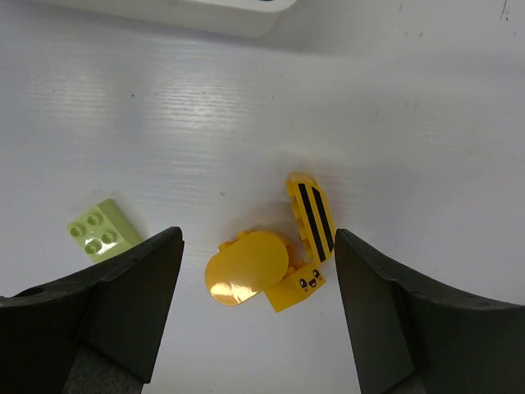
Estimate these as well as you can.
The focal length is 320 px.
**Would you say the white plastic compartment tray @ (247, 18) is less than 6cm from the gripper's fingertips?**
no

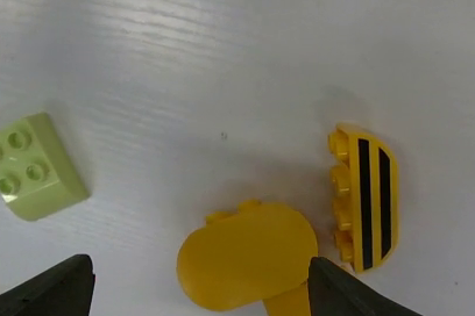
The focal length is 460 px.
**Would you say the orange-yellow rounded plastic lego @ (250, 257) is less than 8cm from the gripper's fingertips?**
yes

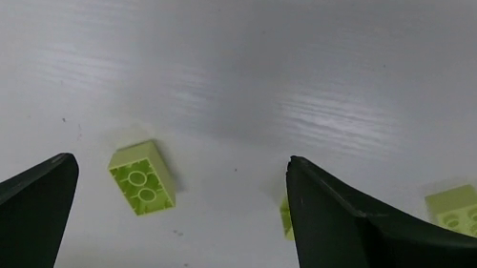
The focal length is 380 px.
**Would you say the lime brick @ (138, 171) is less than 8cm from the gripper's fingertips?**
no

